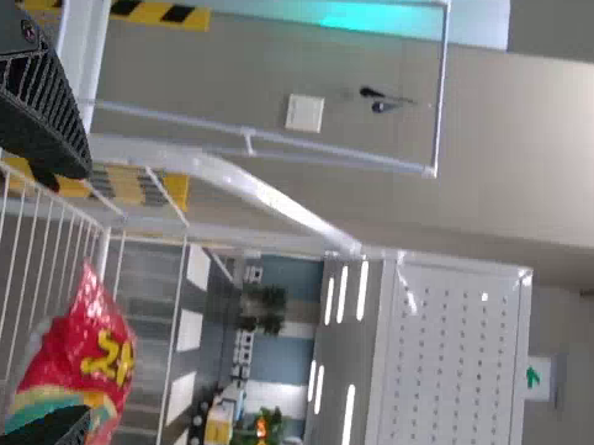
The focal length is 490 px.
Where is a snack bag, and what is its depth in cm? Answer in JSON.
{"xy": [81, 364], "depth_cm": 42.2}
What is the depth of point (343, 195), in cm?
164.3
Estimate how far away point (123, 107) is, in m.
1.327
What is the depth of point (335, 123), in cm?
166.9
